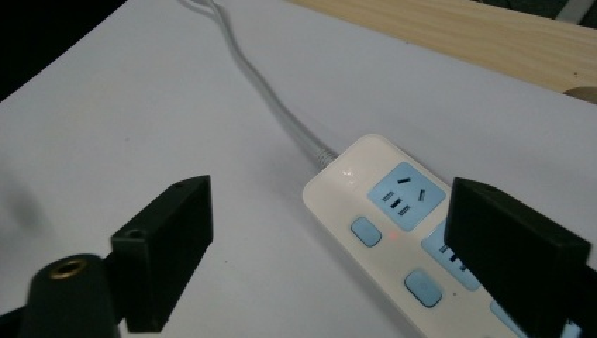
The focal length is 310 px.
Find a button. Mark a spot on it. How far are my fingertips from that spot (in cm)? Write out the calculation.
Where the fingertips would meet: at (322, 186), depth ≈ 11.2 cm
Button: at (365, 231), depth ≈ 18.1 cm
Ahead = object depth − fingertip depth = 18.1 − 11.2 = 6.9 cm
Right of the fingertips ≈ 3.1 cm
Down from the fingertips ≈ 3.1 cm
Total distance = √(ahead² + right² + down²) = √(6.9² + 3.1² + 3.1²) = 8.2 cm
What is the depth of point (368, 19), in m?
0.333
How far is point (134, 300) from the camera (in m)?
0.066
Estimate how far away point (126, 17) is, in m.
0.426
